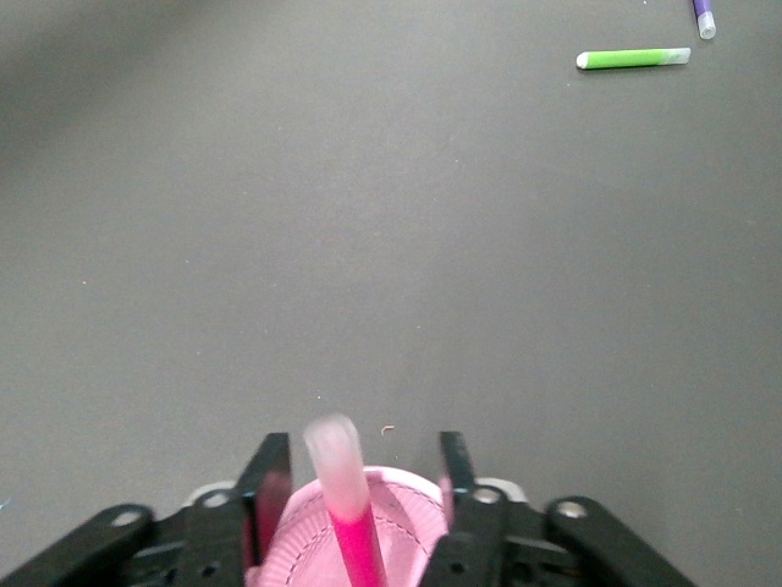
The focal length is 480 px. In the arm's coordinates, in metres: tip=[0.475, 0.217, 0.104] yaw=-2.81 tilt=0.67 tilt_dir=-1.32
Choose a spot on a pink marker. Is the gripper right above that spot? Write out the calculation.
Pink marker: at (345, 502)
Going straight down, the gripper lands at: (365, 477)
Gap right in the picture ≈ -0.007 m
Gap up in the picture ≈ -0.010 m
Picture right, in the arm's axes = (cos(yaw), sin(yaw)) = (cos(-2.81), sin(-2.81)) = (-0.946, -0.326)
Picture up, in the arm's axes = (-sin(yaw), cos(yaw)) = (0.326, -0.946)
Move = gap right × picture right + gap up × picture up = -0.007 × (-0.946, -0.326) + (-0.010) × (0.326, -0.946) = (0.003, 0.012) m
New position = tip + move = (0.475, 0.217) + (0.003, 0.012) = (0.478, 0.229) m
Length of the move = √(0.003² + 0.012²) = 0.012 m
Lined up (within 0.02 m)? 0.012 < 0.02, so yes
